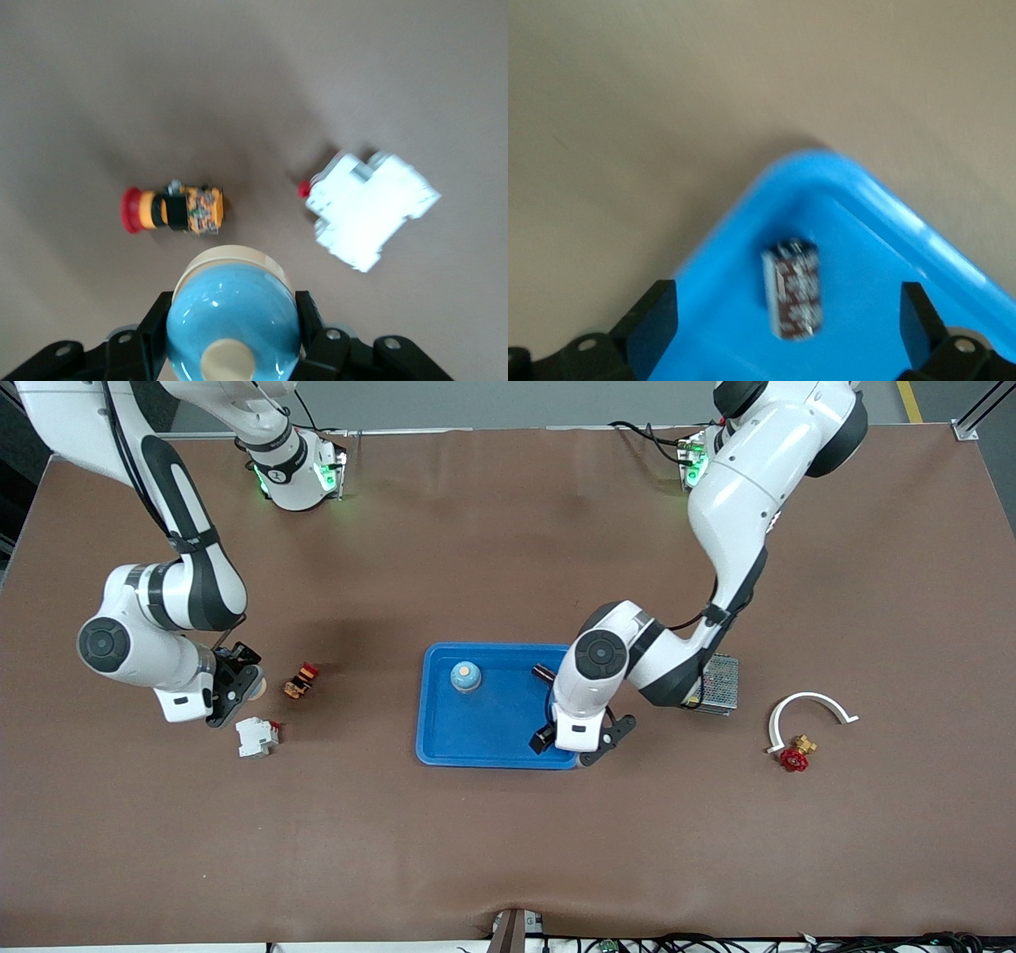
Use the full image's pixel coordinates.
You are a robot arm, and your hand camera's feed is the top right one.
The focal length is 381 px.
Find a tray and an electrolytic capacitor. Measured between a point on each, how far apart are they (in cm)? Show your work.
Tray: at (889, 213), depth ≈ 18.8 cm
Electrolytic capacitor: at (793, 289), depth ≈ 19.1 cm
Difference across the image ≈ 6.1 cm
Depth difference = 19.1 - 18.8 = 0.3 cm
Total distance = √(difference across the image² + depth difference²) = √(6.1² + 0.3²) = 6.1 cm
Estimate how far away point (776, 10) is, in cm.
20.0
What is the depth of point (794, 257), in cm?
19.2
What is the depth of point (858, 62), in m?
0.208
